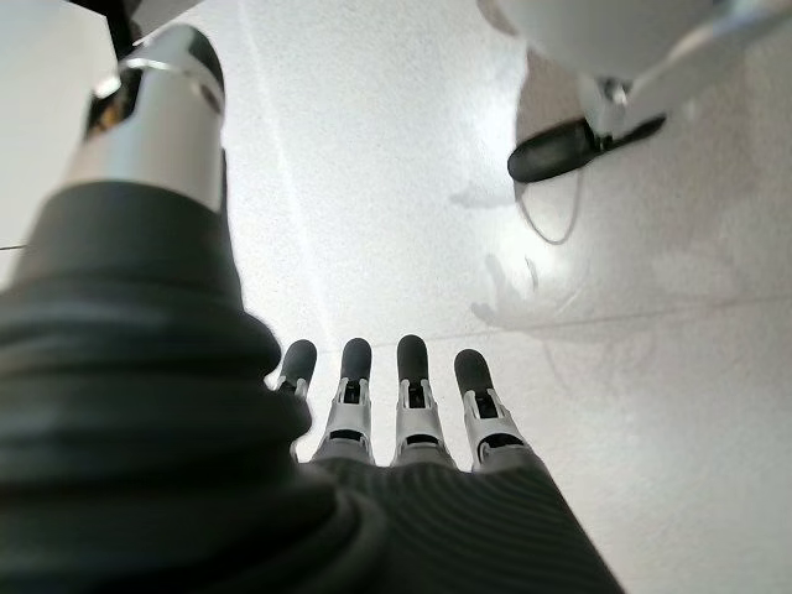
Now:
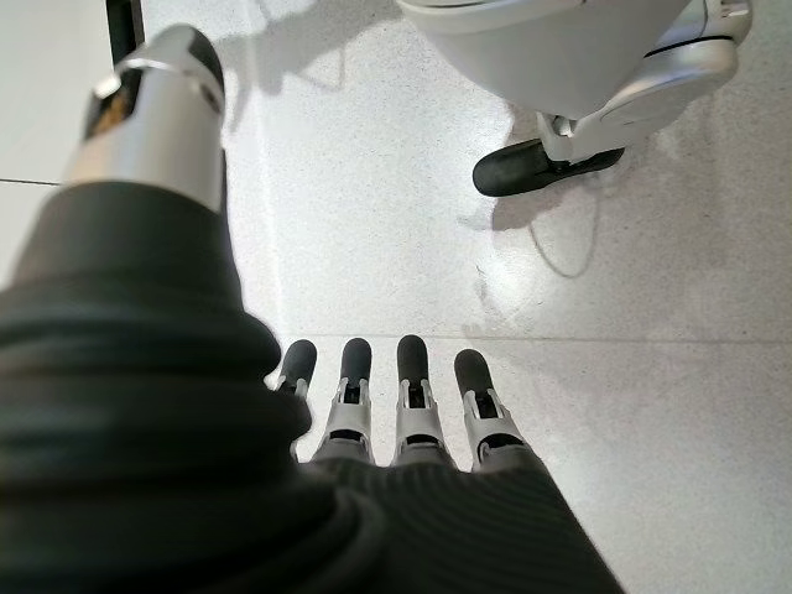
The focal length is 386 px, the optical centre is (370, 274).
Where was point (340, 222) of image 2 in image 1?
[376, 232]
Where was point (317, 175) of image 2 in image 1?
[346, 189]
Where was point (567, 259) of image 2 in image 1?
[618, 237]
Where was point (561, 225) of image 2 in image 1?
[608, 202]
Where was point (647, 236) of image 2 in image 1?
[702, 201]
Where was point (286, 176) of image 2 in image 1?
[315, 195]
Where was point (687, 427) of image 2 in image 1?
[770, 390]
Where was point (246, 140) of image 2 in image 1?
[271, 166]
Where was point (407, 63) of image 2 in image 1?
[423, 64]
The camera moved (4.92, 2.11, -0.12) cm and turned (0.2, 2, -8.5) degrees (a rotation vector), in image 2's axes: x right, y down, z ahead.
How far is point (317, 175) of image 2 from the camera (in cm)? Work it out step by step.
Same point in image 1: (346, 189)
Lens distortion: small
Without the rotation = (346, 189) rotated by (-0.2, -2, 8.5) degrees = (345, 187)
Parallax in x = 345 - 317 = 28 px
Pixels from centre = 345 - 370 = -25 px
Depth = (focal length * move right - pixels from centre * move ahead) / parallax = (386 * 4.92 - (-25) * (-0.12)) / 28 = (1899.12 - 3) / 28 = 1896.12 / 28 = 67.7 cm
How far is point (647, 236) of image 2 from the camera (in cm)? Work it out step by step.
Same point in image 1: (702, 201)
Lens distortion: too large to triangulate
Estimated depth ≈ 53.6 cm
